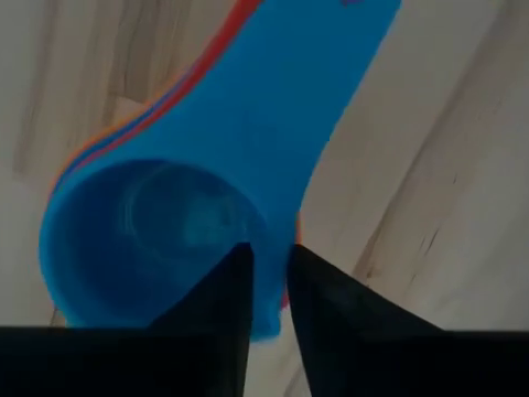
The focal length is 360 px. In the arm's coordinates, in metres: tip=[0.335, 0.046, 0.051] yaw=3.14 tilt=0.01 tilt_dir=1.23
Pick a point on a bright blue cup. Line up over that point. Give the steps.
Bright blue cup: at (153, 231)
Spot straight below the gripper: (276, 263)
Gap right in the picture ≈ -0.047 m
Gap up in the picture ≈ -0.005 m, after correcting for the viewing angle (in raw pixels, the point is above the landing spot)
Picture right, in the arm's axes = (cos(yaw), sin(yaw)) = (cos(3.14), sin(3.14)) = (-1.000, 0.002)
Picture up, in the arm's axes = (-sin(yaw), cos(yaw)) = (-0.002, -1.000)
Move = gap right * picture right + gap up * picture up = -0.047 * (-1.000, 0.002) + (-0.005) * (-0.002, -1.000) = (0.047, 0.005) m
Target = tip + move = (0.335, 0.046) + (0.047, 0.005) = (0.382, 0.051) m
Length of the move = sqrt(0.047^2 + 0.005^2) = 0.047 m
Already lined up (within 0.02 m)? 0.047 >= 0.02, so no
